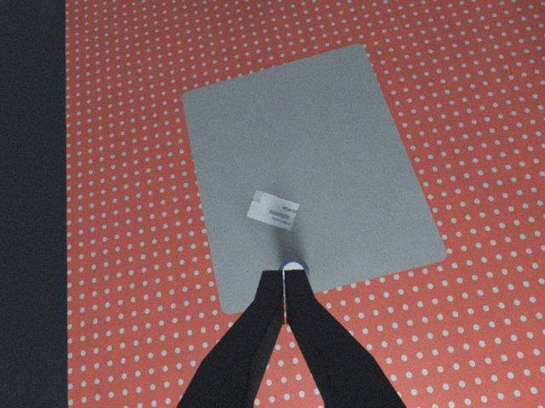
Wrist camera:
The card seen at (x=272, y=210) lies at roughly 512 mm from the camera.
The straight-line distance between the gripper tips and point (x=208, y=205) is 408 mm.
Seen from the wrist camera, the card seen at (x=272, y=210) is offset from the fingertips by 13 mm left.
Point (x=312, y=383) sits 394 mm from the gripper's fingertips.
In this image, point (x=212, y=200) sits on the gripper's left.
